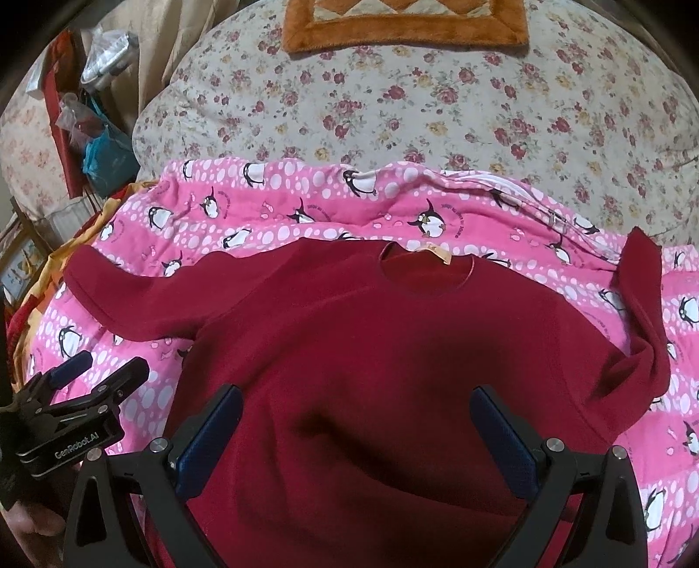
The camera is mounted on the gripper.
What depth does the camera see the surface at <527, 299> at?
(1) 12.6 centimeters
(2) 3.6 centimeters
(3) 23.5 centimeters
(4) 6.8 centimeters
(3)
The surface at <408, 445> closer than 40 centimeters to the lens?
(1) Yes
(2) No
(1)
Is the distance from the camera to the surface at <436, 143> smaller than the distance from the camera to the surface at <346, 405>?
(1) No
(2) Yes
(1)
Camera distance of the surface at <279, 473>?
(1) 8.0 centimeters
(2) 52.7 centimeters
(3) 15.0 centimeters
(4) 28.1 centimeters
(3)
Which is the closer of the two, the surface at <469, 237> or the surface at <427, 451>?
(1) the surface at <427, 451>
(2) the surface at <469, 237>
(1)
Distance between the surface at <408, 445> and the surface at <427, 451> please
1.3 centimeters.
